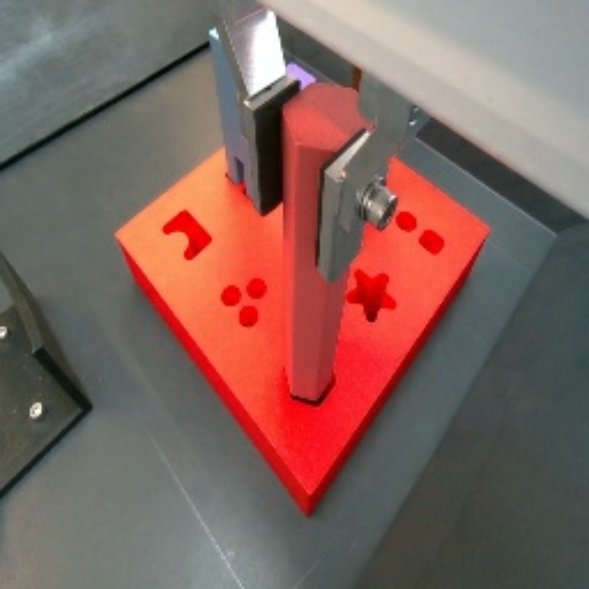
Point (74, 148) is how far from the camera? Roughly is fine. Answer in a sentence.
The camera is 0.44m from point (74, 148).
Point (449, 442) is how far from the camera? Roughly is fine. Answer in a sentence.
The camera is 0.26m from point (449, 442).
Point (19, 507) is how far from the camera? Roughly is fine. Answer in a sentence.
The camera is 0.26m from point (19, 507).
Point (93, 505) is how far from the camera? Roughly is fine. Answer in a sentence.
The camera is 0.26m from point (93, 505).
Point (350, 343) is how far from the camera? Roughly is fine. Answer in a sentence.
The camera is 0.26m from point (350, 343).
